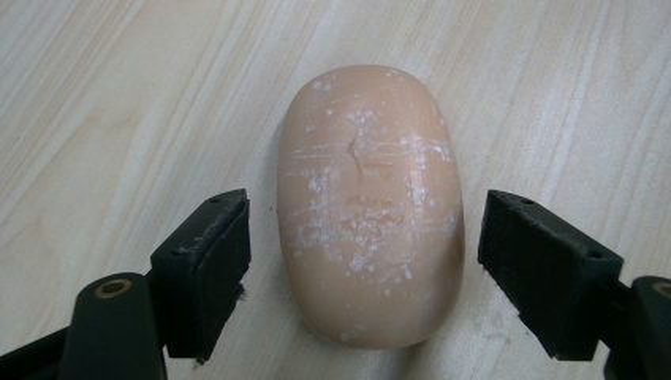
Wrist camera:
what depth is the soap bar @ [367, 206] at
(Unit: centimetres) That's 10.0 cm.
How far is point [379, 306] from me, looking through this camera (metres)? Roughly 0.096 m from the viewpoint.
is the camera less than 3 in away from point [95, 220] No.
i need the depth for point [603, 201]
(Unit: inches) The depth is 4.8 in.
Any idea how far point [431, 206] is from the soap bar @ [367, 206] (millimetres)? It comes to 18 mm.
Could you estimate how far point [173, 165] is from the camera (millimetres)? The camera is 134 mm from point [173, 165].
